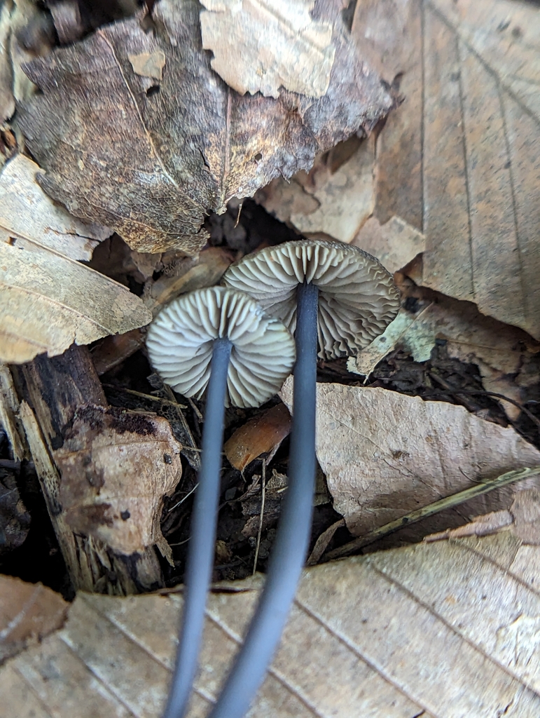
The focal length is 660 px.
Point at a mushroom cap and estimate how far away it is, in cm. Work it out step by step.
Position in the image: (336, 283)
Opposite edges: (236, 262), (395, 315)
Size in the image = sqrt((395 - 236)^2 + (315 - 262)^2) = 168 px
Real size ≈ 2.5 cm
Distance = focal length * real size / size in the image = 660 * 2.5 / 168 = 9.8 cm
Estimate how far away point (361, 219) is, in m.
0.108
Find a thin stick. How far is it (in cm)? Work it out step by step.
Position in the image: (260, 516)
Opposite edges: (254, 572), (265, 458)
Size in the image = sqrt((265 - 254)^2 + (572 - 458)^2) = 115 px
Real size ≈ 1.7 cm
Distance = focal length * real size / size in the image = 660 * 1.7 / 115 = 9.8 cm
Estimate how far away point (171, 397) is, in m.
0.107
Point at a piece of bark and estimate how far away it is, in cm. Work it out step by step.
Position in the image: (48, 439)
Opposite edges: (41, 357), (111, 592)
Size in the image = sqrt((111 - 41)^2 + (592 - 357)^2) = 245 px
Real size ≈ 3.4 cm
Distance = focal length * real size / size in the image = 660 * 3.4 / 245 = 9.2 cm
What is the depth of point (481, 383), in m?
0.105
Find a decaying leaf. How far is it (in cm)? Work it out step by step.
Position in the image: (118, 476)
Opposite edges: (113, 407), (124, 554)
Size in the image = sqrt((124 - 113)^2 + (554 - 407)^2) = 147 px
Real size ≈ 2.0 cm
Distance = focal length * real size / size in the image = 660 * 2.0 / 147 = 9.0 cm
